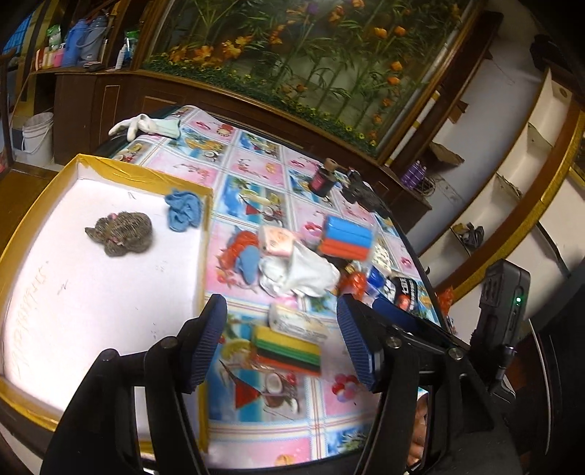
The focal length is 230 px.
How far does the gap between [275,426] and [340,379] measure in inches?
4.24

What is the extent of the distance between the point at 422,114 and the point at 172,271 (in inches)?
75.09

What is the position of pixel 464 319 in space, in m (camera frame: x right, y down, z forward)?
(1.179, 0.512, 1.021)

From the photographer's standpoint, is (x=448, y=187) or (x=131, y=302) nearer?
(x=131, y=302)

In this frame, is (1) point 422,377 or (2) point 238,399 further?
(2) point 238,399

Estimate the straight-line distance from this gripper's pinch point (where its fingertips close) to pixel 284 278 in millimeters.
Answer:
135

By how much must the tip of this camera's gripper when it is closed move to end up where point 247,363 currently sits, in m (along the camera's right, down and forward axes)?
(-0.035, 0.094, 0.078)

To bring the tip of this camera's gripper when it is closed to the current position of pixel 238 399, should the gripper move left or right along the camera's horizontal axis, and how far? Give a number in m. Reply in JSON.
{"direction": "left", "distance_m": 0.041}

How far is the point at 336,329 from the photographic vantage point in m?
0.295

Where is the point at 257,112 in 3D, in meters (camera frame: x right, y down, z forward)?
(-0.138, -0.749, 1.172)

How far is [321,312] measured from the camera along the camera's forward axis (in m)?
0.304

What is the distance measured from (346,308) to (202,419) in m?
0.139

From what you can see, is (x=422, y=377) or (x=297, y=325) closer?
(x=422, y=377)

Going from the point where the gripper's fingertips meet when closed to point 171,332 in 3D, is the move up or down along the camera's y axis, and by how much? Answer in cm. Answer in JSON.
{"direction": "down", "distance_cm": 5.6}

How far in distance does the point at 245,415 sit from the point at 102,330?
0.159 meters

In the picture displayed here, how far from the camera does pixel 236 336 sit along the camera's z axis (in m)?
0.226

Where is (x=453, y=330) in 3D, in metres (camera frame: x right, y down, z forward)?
(1.121, 0.585, 1.062)

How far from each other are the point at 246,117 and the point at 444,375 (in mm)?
1398

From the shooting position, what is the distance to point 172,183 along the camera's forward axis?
0.954 feet

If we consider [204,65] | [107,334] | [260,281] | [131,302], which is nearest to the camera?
[107,334]

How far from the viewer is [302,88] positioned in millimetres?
1174

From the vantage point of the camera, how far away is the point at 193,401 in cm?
15.4

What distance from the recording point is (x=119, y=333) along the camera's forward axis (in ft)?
0.525

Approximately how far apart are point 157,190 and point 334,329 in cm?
32.3

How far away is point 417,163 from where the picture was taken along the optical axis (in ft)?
4.539

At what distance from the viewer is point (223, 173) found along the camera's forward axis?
43.2 centimetres

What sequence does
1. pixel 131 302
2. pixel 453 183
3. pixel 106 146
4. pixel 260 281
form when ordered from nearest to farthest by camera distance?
pixel 131 302
pixel 260 281
pixel 106 146
pixel 453 183
